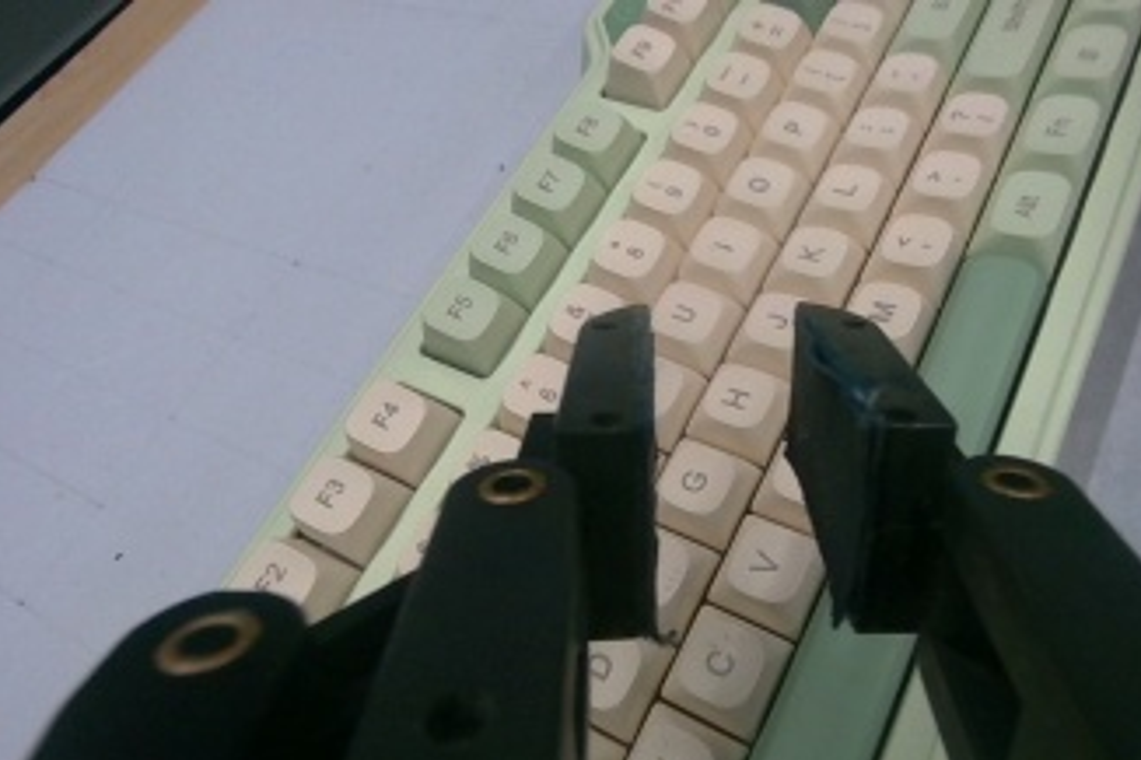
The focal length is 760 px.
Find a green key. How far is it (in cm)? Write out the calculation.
Location: (474, 320)
Opposite edges: (427, 305), (508, 346)
Apparent size = √((508 − 427)² + (346 − 305)²) = 91 px
True size ≈ 2.0 cm
Distance = focal length × true size ÷ apparent size = 760 × 2.0 ÷ 91 = 16.7 cm
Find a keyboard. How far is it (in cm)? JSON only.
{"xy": [880, 155], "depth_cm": 17.2}
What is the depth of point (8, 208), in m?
0.292
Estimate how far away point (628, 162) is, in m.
0.188
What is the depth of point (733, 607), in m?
0.132
